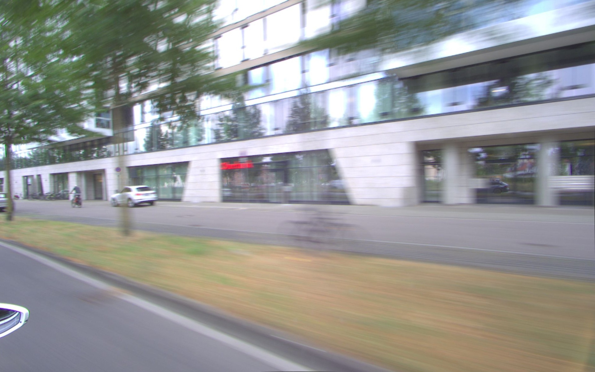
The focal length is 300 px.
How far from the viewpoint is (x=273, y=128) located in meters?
22.0

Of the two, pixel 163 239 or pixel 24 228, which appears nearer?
pixel 163 239

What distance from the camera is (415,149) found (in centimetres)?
1754

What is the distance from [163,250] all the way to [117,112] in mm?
4112

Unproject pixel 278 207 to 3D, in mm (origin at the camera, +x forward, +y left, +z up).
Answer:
(19043, 1192, -949)

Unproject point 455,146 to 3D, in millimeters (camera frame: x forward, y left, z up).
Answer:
(16356, -8462, 2333)

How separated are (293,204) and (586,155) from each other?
57.5ft

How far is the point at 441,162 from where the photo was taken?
59.2 ft

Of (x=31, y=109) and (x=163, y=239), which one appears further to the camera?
(x=31, y=109)

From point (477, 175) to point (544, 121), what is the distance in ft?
23.3

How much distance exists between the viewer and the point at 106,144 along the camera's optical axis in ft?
129

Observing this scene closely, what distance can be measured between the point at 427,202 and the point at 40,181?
55125 millimetres

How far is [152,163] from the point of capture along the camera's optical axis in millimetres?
30009

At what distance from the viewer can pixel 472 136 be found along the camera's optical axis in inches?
595

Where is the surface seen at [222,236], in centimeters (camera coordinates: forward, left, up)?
(940, 231, -134)

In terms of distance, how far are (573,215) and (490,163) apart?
18.2ft

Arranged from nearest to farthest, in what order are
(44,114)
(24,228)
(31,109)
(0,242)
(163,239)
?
(163,239) → (0,242) → (24,228) → (31,109) → (44,114)

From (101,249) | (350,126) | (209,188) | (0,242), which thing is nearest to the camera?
(101,249)

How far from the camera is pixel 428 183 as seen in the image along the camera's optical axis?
18564mm

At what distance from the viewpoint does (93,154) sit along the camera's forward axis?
37350mm

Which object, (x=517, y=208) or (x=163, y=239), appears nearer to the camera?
(x=163, y=239)

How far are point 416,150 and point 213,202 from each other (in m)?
16.3

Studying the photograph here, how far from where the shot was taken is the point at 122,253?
638 centimetres
